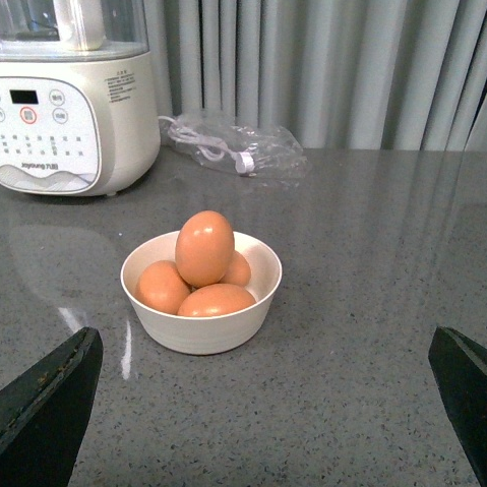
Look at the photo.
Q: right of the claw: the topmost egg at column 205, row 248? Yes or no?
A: No.
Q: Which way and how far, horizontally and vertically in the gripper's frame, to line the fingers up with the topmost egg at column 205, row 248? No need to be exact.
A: Left by 2 cm; down by 7 cm.
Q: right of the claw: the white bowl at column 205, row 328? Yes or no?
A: No.
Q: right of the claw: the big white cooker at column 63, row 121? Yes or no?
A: No.
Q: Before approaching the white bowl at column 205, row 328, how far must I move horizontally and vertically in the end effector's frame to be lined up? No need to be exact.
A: Left by 2 cm; down by 11 cm.
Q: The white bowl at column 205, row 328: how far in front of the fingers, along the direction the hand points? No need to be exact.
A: 13 cm.
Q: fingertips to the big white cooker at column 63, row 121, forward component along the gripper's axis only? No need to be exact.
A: 37 cm.
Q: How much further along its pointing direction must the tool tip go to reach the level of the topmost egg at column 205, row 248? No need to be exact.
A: 17 cm.
